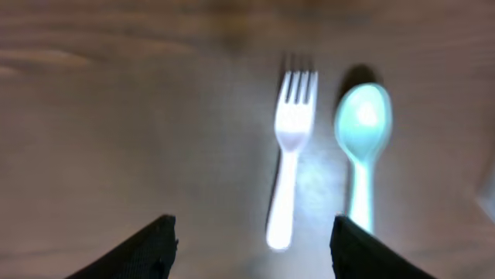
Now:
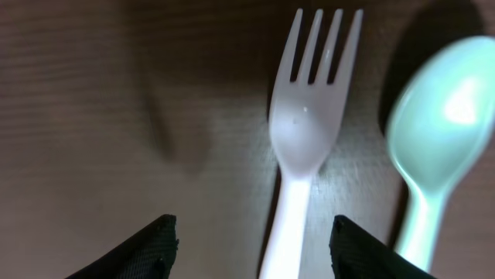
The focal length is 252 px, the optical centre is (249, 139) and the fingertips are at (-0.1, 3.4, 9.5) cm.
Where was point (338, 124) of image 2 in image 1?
[311, 124]
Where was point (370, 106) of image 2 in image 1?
[327, 113]
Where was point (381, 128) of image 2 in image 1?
[332, 125]
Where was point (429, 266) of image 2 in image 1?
[372, 211]
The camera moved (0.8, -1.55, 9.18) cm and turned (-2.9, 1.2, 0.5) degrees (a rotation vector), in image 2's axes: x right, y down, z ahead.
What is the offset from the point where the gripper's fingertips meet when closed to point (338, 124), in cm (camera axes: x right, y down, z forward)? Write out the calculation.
Same point in image 1: (311, 124)
Lens distortion: small
Without the rotation = (311, 124) rotated by (2.9, -1.2, -0.5) degrees = (305, 111)
Disparity in x = 305 - 338 = -33 px
Pixels from centre = 305 - 249 = 56 px
Depth = (focal length × move right - pixels from centre × move ahead) / disparity = (252 × 0.8 - 56 × 9.18) / (-33) = (201.6 - 514.08) / (-33) = -312.48 / (-33) = 9.5 cm
Right of the camera = (x - centre x) × depth / focal length = (338 - 249) × 9.5 / 252 = 3.4 cm
Down from the camera = (y - centre y) × depth / focal length = (124 - 139) × 9.5 / 252 = -0.6 cm
Offset = (right, down, depth) - fingertips = (3.4, -0.6, 9.5) - (-0.1, 3.4, 9.5) = (3.5, -4.0, 0.0) cm
Between the fingers? no
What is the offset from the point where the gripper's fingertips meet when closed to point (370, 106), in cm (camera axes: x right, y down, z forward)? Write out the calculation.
Same point in image 1: (327, 113)
Lens distortion: small
Without the rotation = (327, 113) rotated by (2.9, -1.2, -0.5) degrees = (321, 100)
Disparity in x = 321 - 370 = -49 px
Pixels from centre = 321 - 249 = 72 px
Depth = (focal length × move right - pixels from centre × move ahead) / disparity = (252 × 0.8 - 72 × 9.18) / (-49) = (201.6 - 660.96) / (-49) = -459.36 / (-49) = 9.4 cm
Right of the camera = (x - centre x) × depth / focal length = (370 - 249) × 9.4 / 252 = 4.5 cm
Down from the camera = (y - centre y) × depth / focal length = (106 - 139) × 9.4 / 252 = -1.2 cm
Offset = (right, down, depth) - fingertips = (4.5, -1.2, 9.4) - (-0.1, 3.4, 9.5) = (4.6, -4.6, -0.1) cm
Between the fingers? no
